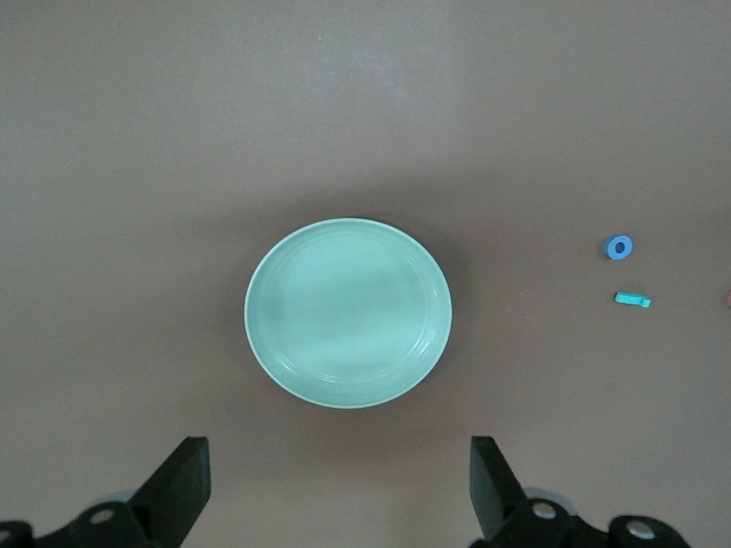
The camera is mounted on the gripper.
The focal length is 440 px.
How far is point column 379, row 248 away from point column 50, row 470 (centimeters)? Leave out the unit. 44.3
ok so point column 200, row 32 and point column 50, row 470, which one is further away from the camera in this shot point column 50, row 470
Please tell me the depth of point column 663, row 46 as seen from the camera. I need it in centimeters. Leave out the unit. 38.5
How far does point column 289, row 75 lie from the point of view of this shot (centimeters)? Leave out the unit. 37.9
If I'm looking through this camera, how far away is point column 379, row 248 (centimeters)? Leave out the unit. 42.3
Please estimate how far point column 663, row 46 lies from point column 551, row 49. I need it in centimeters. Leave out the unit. 10.0
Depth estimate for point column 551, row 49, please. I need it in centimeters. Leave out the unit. 38.2
